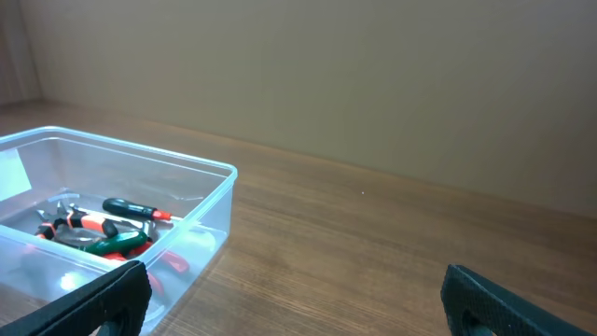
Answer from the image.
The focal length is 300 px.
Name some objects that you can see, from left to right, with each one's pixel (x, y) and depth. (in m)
clear plastic bin: [40, 168]; 0.429 m
orange black pliers: [74, 218]; 0.371 m
black red screwdriver: [122, 207]; 0.407 m
green screwdriver: [122, 244]; 0.338 m

